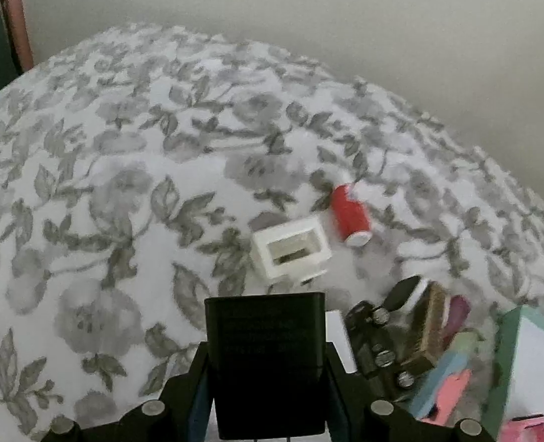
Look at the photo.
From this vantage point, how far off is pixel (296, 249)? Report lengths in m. about 0.21 m
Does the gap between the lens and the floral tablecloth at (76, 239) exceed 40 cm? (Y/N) N
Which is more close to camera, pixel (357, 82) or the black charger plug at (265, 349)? the black charger plug at (265, 349)
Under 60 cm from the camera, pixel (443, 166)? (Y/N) Y
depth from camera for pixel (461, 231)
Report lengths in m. about 0.28 m
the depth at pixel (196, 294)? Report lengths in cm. about 21 cm
